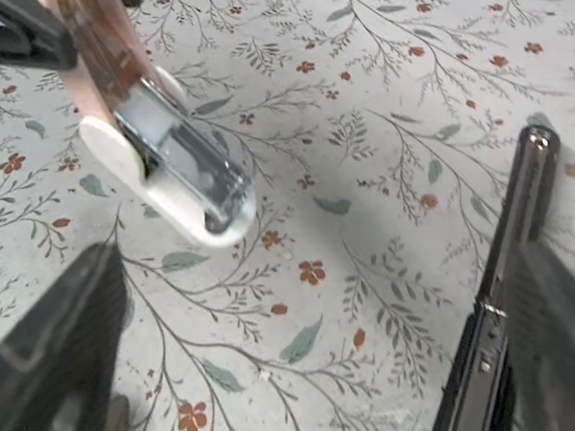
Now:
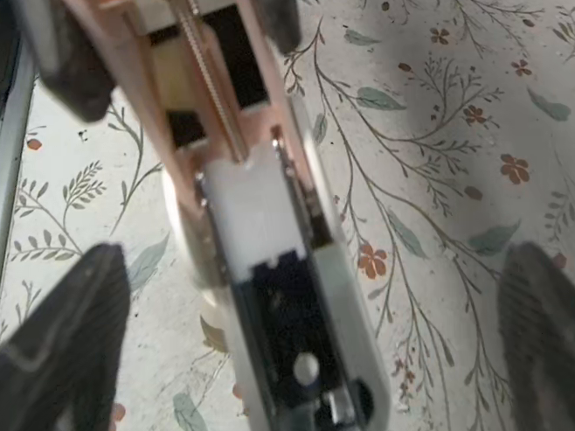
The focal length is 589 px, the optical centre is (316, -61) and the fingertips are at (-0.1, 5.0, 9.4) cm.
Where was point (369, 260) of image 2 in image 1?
[189, 419]
